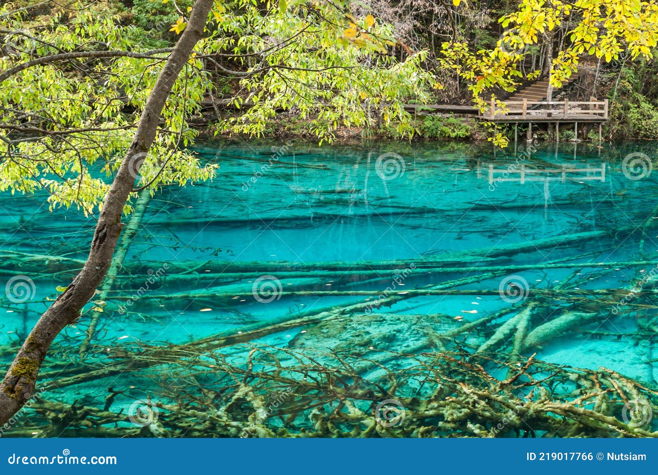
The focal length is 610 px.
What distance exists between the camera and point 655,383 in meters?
6.54

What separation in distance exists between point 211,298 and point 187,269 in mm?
1400

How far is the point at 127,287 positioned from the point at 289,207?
5700 mm

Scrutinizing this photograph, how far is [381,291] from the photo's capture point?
919cm

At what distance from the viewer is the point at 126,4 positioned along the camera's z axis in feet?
80.0

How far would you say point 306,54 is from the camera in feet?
20.6

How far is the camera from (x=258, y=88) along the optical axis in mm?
7852

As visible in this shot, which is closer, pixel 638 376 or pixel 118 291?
pixel 638 376

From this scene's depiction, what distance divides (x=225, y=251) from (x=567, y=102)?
17522 millimetres

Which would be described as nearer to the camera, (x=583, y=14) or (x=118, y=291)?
(x=583, y=14)

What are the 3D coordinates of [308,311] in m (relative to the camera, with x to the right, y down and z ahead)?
(-0.28, 1.01, 8.44)

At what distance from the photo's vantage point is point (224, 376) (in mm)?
6445

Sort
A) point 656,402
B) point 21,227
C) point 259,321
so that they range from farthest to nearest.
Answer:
point 21,227 → point 259,321 → point 656,402

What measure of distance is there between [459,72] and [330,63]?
152cm

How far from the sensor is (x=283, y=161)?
1997 centimetres

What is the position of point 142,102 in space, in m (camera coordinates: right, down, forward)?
(-1.86, -1.35, 6.12)

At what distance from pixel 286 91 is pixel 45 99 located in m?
2.24

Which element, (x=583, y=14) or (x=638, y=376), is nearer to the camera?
(x=583, y=14)

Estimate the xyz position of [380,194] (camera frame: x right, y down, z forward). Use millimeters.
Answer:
(1345, -1126, 15969)

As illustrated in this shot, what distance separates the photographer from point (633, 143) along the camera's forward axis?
2488 centimetres

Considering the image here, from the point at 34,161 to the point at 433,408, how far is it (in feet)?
13.9

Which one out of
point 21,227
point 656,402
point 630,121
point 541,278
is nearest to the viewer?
point 656,402

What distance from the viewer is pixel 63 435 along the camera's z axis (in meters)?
5.48
